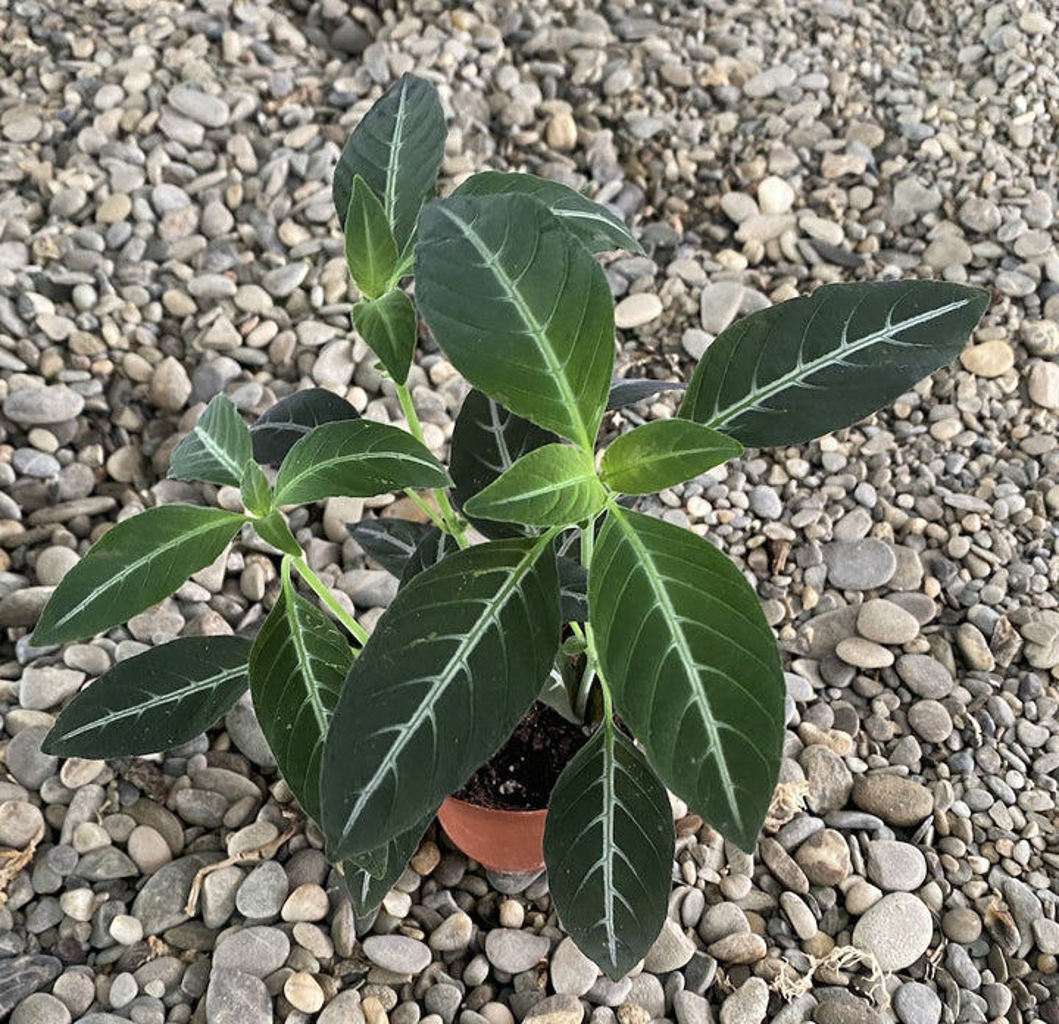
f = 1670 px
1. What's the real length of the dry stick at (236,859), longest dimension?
Best guess, 2.8 inches.
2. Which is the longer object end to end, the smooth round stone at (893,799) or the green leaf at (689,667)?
Probably the green leaf.
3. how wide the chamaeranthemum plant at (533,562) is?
Around 12.5 inches, I'd say.
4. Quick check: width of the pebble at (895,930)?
The pebble at (895,930): about 1.5 inches.
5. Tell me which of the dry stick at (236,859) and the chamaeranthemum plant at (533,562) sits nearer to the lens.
The chamaeranthemum plant is closer.
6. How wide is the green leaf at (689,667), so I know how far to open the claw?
Probably around 2.4 inches.
